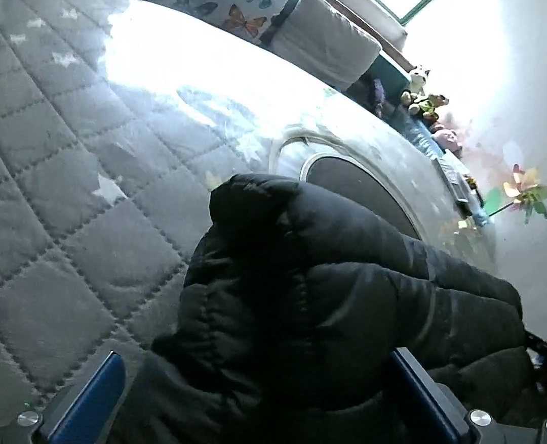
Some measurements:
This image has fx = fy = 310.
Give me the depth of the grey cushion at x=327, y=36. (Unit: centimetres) About 178.4 centimetres
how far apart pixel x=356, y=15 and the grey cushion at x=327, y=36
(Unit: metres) About 0.648 metres
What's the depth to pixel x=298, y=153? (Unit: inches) About 14.7 inches
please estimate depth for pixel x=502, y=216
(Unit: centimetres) About 172.0 centimetres
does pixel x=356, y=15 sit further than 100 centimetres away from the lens Yes
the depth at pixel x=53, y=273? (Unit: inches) About 5.5 inches
